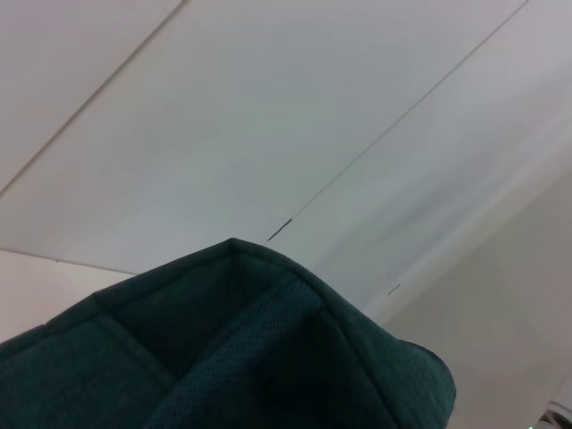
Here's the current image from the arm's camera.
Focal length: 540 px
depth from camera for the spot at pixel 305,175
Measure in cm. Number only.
62.0
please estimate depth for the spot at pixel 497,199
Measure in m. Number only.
1.276
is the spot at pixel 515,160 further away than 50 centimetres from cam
yes
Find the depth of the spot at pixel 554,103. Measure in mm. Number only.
965
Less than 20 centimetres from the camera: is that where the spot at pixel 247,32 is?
no
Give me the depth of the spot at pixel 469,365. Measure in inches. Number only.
62.0
